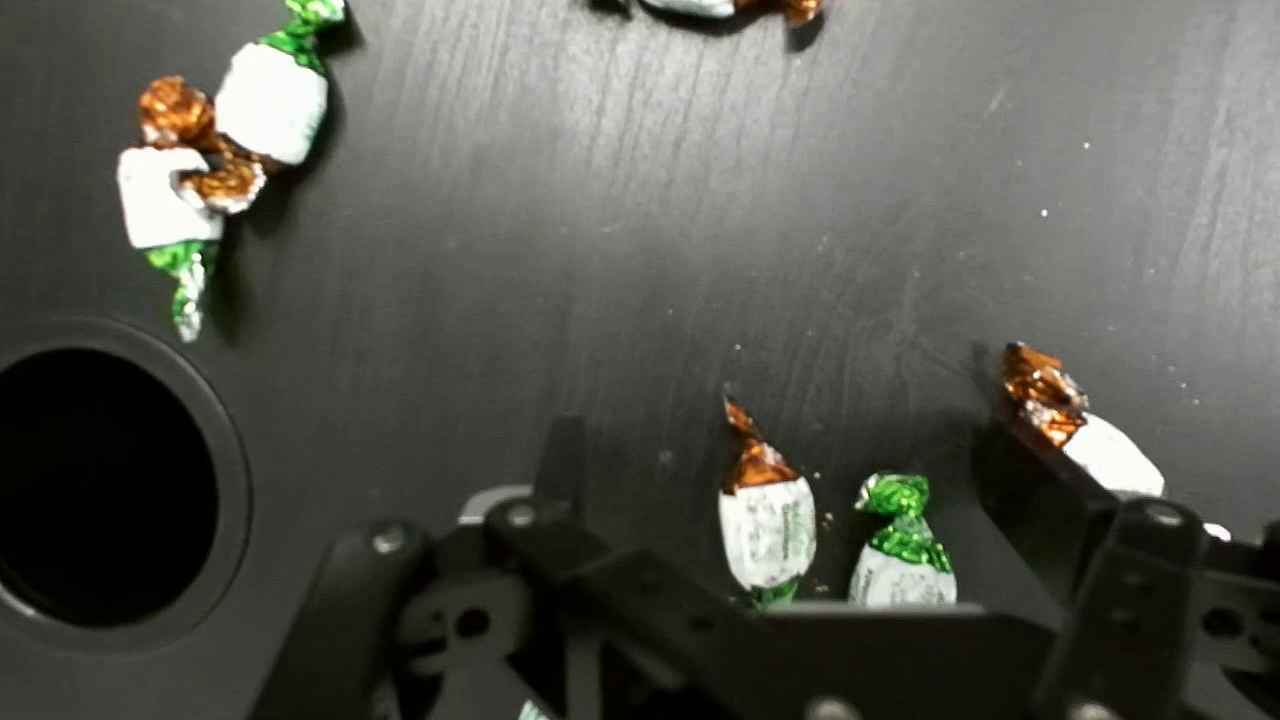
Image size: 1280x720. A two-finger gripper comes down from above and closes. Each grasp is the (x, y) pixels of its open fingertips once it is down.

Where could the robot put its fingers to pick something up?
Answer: [[732, 374], [795, 649]]

